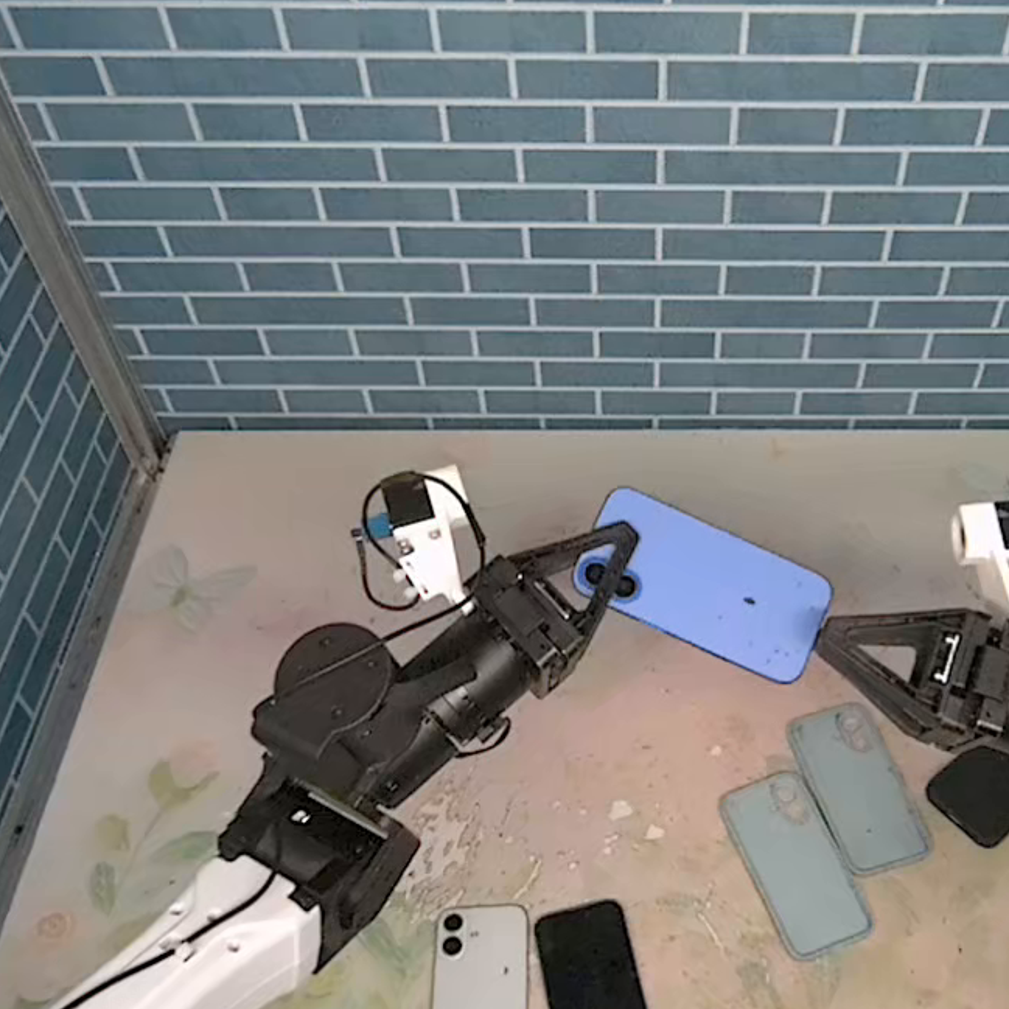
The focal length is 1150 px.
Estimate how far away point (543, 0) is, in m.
0.91
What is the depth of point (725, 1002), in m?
0.86
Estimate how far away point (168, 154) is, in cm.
100.9
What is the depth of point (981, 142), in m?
1.01
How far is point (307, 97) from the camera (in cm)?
97.2
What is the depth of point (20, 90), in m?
0.97
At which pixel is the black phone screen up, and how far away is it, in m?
(588, 960), 0.893 m
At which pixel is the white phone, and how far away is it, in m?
(479, 956), 0.884 m
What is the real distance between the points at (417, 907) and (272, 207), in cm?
63.5
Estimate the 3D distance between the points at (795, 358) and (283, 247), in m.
0.52
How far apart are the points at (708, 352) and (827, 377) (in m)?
0.13
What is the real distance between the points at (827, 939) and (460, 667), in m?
0.44
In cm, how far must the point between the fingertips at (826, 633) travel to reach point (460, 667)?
20.8
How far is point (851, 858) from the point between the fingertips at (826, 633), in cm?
34.8
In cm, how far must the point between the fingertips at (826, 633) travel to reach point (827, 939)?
34.8
